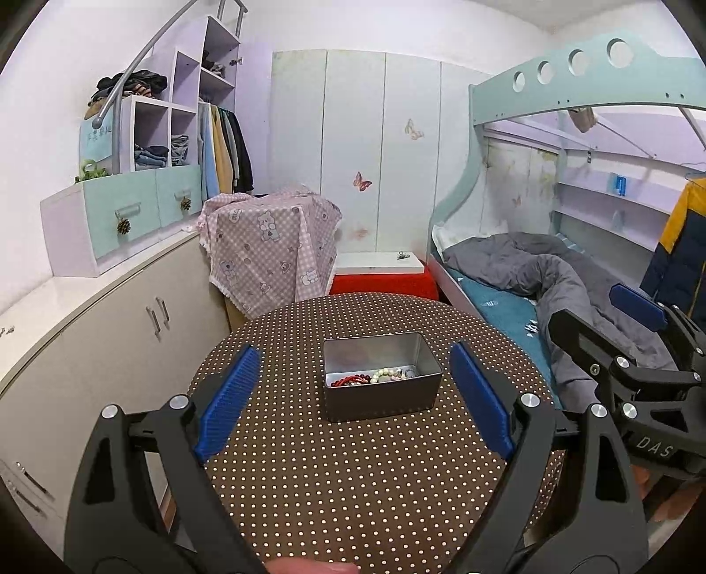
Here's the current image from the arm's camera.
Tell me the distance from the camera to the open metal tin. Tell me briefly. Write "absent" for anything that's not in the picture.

Roughly 1.0 ft from the viewpoint.

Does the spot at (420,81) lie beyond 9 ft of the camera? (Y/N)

N.

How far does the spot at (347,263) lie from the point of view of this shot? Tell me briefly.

5.6 ft or so.

